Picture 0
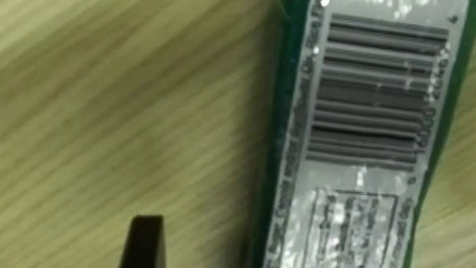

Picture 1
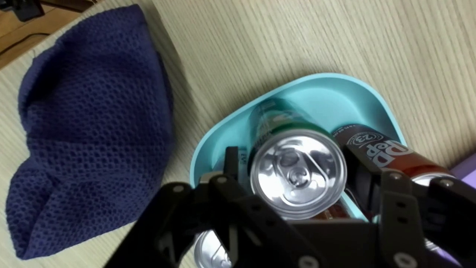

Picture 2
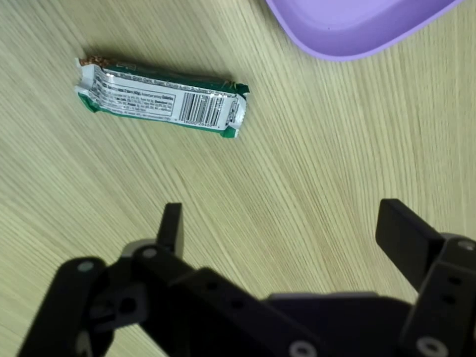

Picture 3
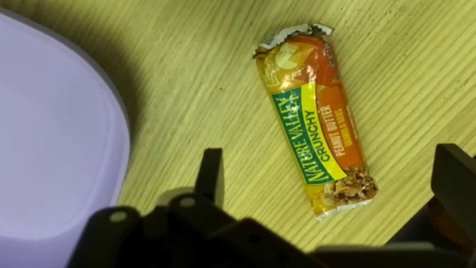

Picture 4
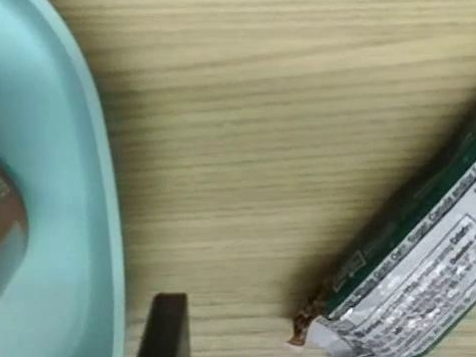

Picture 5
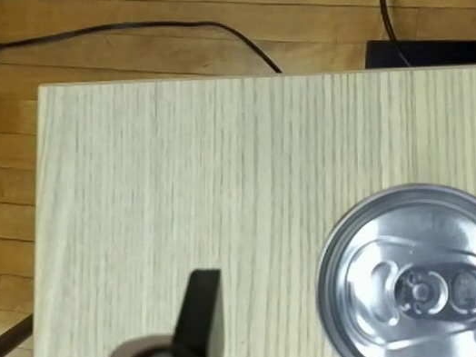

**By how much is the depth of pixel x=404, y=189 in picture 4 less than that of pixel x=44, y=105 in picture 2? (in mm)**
40

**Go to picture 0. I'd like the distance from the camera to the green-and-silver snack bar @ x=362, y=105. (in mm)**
144

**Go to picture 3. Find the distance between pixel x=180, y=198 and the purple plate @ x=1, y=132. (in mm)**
190

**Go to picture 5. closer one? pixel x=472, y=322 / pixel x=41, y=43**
pixel x=472, y=322

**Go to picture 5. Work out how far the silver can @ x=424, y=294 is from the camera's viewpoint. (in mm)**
179

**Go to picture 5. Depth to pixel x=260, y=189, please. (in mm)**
285

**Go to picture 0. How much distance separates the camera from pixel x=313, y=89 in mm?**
143

